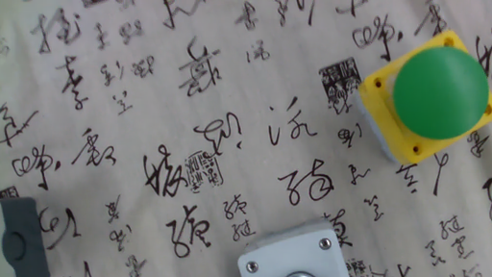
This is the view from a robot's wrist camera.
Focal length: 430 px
What would you say the width of the green button near 439,96 is, in inches?
2.3 inches.
What is the depth value of the green button near 439,96, in inches?
10.8 inches.
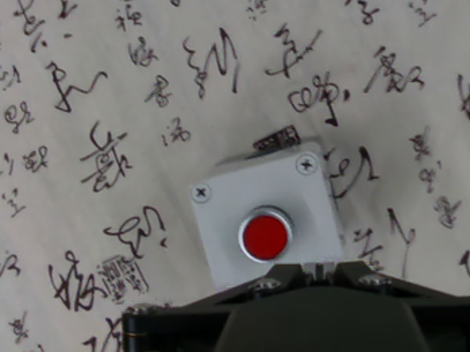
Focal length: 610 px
What would you say the width of the red button near 266,232 is, in inches?
0.9 inches.
What is the depth value of the red button near 266,232, in inches?
12.4 inches.
